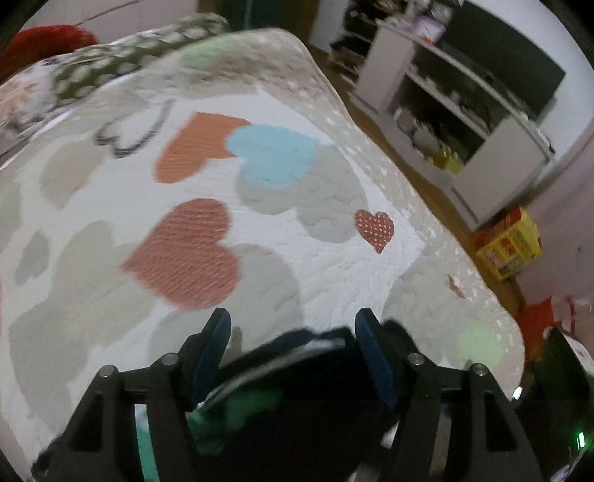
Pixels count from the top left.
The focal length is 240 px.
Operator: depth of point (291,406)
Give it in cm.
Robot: 10.2
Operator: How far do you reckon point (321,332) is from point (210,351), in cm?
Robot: 9.5
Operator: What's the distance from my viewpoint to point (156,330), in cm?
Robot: 13.4
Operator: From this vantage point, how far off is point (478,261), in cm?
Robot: 93.3
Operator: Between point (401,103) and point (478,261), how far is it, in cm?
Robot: 103.8
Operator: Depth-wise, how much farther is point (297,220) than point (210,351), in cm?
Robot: 11.3
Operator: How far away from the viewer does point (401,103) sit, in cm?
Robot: 119.1
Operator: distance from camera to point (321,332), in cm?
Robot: 15.9
